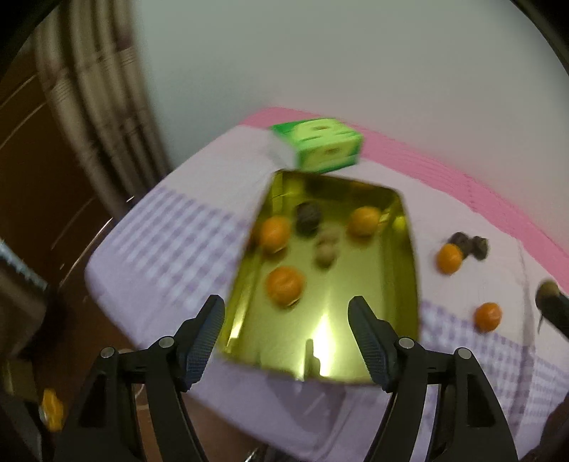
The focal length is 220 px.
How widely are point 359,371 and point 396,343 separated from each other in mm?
148

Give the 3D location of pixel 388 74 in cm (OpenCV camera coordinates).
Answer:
(22.8, -36.6, 33.9)

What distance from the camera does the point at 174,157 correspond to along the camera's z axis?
3.207ft

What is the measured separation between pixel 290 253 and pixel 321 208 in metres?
0.087

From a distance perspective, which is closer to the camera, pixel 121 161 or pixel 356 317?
pixel 356 317

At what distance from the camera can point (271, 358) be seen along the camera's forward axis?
0.194 m

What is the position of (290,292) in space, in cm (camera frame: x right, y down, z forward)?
(0.5, 5.1, 20.9)

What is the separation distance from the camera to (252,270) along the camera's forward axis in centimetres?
24.3

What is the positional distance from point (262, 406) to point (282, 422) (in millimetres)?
26

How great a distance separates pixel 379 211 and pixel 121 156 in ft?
3.457

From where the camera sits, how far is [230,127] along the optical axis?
0.675 m

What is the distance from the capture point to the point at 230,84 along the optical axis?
1.763 feet

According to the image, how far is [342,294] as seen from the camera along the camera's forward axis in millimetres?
233

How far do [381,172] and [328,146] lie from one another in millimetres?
124

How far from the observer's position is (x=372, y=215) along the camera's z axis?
0.844 ft

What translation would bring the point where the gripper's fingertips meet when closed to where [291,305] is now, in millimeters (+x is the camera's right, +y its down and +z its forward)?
(7, 34, 95)

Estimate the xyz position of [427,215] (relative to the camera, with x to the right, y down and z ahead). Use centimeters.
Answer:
(23.7, -4.2, 30.6)

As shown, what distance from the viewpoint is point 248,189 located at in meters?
0.330

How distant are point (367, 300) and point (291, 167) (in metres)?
0.227

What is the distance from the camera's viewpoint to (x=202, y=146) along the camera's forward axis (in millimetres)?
821

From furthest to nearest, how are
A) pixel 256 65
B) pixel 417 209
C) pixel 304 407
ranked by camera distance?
pixel 256 65 → pixel 417 209 → pixel 304 407

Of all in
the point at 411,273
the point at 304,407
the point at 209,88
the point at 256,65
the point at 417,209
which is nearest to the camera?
the point at 304,407

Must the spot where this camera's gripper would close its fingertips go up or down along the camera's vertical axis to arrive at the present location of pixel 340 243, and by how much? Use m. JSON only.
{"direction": "up", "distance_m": 0.031}

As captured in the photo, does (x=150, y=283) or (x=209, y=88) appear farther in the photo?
(x=209, y=88)

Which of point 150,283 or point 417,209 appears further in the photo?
point 417,209

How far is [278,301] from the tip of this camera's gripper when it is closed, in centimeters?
8.6

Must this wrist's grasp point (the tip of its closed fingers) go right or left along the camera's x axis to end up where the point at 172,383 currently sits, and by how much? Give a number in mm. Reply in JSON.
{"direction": "left", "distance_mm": 36}
